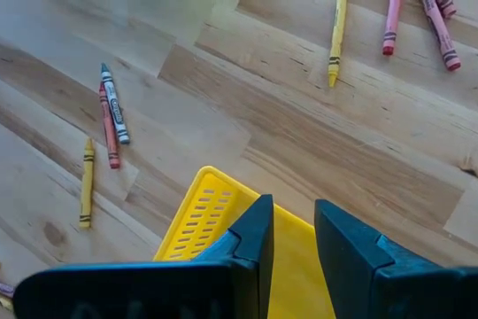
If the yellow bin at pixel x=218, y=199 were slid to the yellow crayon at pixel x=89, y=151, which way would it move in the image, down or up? Up.
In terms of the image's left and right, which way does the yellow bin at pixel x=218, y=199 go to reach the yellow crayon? Left.
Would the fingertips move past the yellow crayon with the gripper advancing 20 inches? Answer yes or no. Yes.
